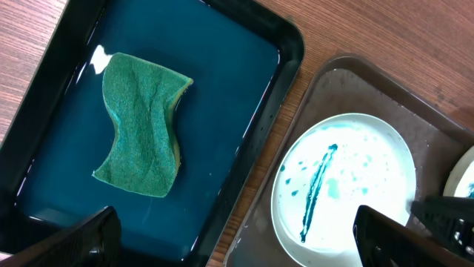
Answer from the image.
If an object at the centre and the sponge were listed from left to right, would the sponge be listed after or before the centre object?
before
Would the sponge survive a crop that discards everything to the right of the gripper?
yes
